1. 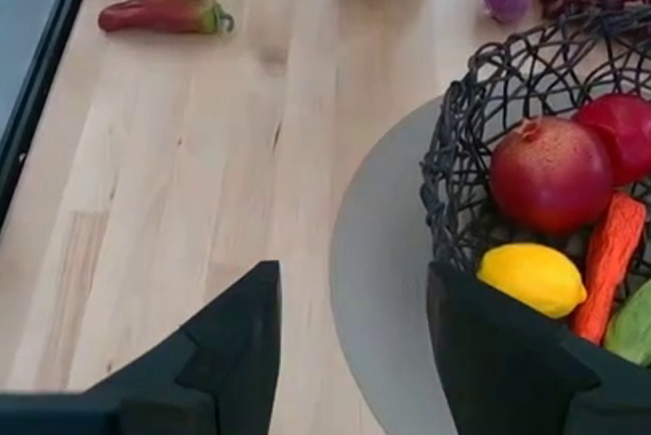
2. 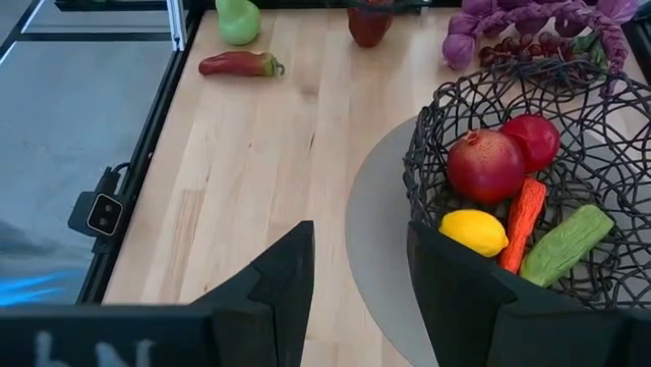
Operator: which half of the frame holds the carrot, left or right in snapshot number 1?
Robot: right
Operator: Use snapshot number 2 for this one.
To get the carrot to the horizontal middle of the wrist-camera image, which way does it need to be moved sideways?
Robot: left
